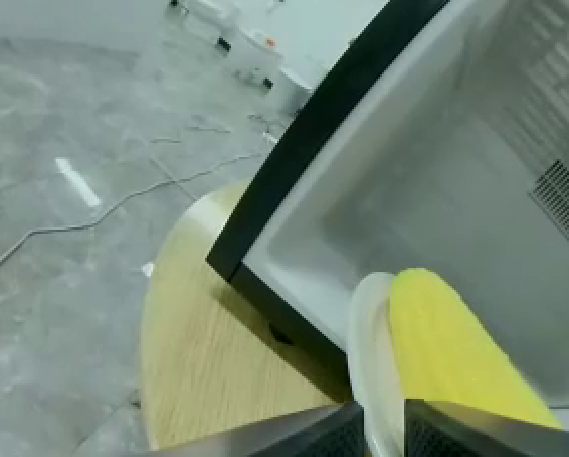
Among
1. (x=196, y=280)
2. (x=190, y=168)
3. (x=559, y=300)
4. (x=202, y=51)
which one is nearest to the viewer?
(x=196, y=280)

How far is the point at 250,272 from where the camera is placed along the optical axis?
0.618ft

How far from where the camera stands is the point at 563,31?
138 millimetres

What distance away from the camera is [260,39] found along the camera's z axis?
331.2 centimetres

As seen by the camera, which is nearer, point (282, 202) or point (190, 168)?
point (282, 202)

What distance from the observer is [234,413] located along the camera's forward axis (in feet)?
0.523

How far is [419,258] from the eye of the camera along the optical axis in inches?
13.11

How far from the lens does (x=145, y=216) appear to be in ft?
4.000

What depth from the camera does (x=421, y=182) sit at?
0.318 meters

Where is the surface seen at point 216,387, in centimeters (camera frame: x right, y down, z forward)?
(-4.3, 9.0, 16.7)

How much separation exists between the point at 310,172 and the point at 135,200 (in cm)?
126.4

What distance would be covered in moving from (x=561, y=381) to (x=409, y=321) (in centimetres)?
33.8

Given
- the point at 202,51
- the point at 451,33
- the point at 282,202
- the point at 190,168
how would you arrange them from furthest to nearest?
1. the point at 202,51
2. the point at 190,168
3. the point at 282,202
4. the point at 451,33

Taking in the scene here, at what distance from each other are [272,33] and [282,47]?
24.2 centimetres

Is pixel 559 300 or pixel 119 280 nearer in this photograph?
pixel 559 300

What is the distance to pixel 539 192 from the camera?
255mm

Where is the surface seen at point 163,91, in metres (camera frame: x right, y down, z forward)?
(-0.864, -0.936, 2.091)

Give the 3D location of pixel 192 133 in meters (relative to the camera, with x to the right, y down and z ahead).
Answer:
(-0.577, -0.574, 1.899)

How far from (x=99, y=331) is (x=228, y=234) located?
0.834 meters

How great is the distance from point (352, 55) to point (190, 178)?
5.023 ft

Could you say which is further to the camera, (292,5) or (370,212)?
(292,5)

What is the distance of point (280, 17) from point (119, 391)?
13.291 feet

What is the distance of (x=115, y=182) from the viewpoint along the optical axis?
1263 millimetres
